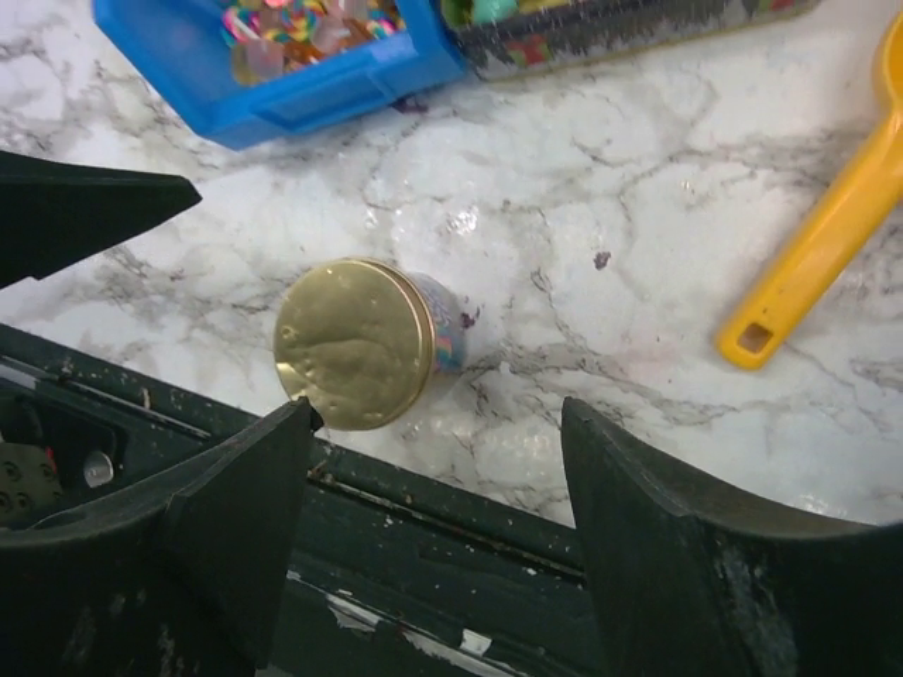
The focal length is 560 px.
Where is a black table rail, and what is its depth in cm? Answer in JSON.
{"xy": [425, 564], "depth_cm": 32.2}
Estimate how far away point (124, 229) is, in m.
0.191
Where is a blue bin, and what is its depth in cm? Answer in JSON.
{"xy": [281, 62], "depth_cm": 31.8}
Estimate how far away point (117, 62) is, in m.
0.409
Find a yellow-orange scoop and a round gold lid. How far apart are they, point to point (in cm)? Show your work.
Yellow-orange scoop: pixel (819, 255), depth ≈ 22.0 cm
Round gold lid: pixel (352, 343), depth ≈ 26.3 cm
Offset across the image ≈ 19.9 cm
Depth offset = 26.3 − 22.0 = 4.3 cm
Distance = √(offset across the image² + depth offset²) = √(19.9² + 4.3²) = 20.4 cm
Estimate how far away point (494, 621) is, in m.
0.307
